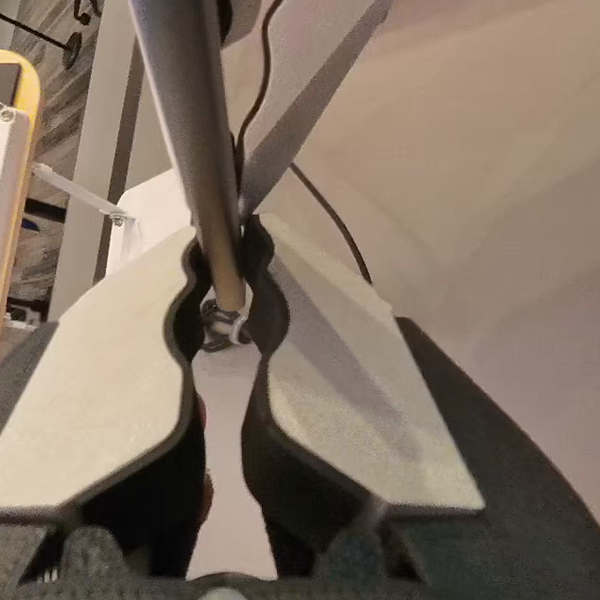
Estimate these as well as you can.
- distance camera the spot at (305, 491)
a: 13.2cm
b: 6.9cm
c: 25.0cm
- b
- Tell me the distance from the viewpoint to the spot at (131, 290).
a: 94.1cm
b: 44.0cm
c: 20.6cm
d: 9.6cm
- d
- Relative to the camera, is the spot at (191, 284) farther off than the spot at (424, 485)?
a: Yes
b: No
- a
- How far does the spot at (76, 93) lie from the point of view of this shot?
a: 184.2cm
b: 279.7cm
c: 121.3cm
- b
